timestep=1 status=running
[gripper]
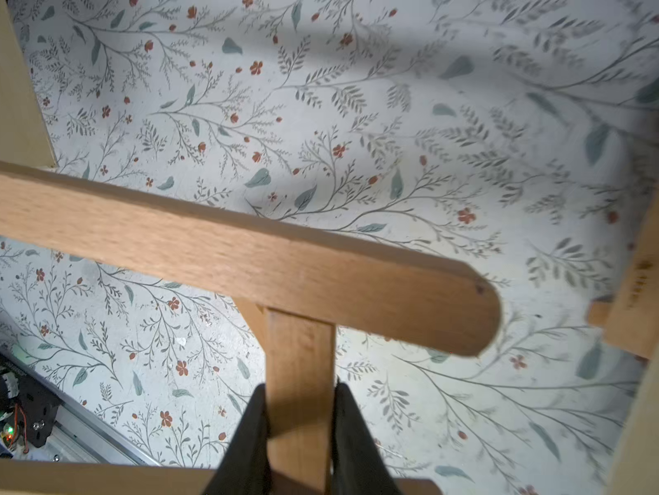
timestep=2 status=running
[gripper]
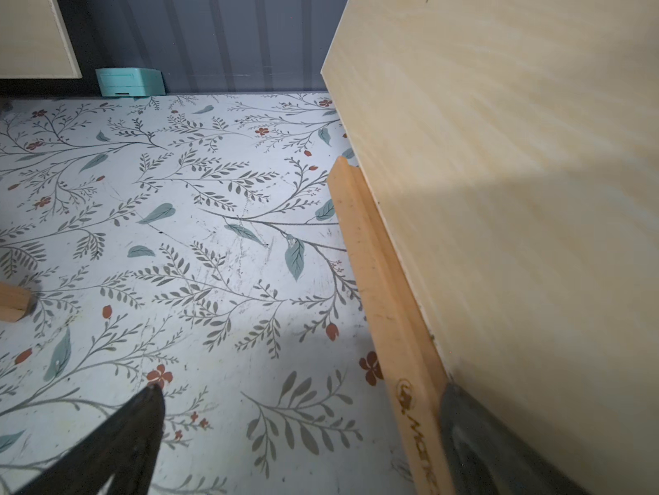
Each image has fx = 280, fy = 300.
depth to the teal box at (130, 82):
33cm
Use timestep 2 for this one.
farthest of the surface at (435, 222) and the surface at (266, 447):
The surface at (266, 447)
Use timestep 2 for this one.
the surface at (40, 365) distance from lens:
16cm
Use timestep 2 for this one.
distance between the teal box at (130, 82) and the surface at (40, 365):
33cm
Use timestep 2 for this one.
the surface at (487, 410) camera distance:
9cm
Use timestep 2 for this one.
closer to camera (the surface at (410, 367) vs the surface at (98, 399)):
The surface at (410, 367)
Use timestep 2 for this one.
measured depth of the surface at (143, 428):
8cm
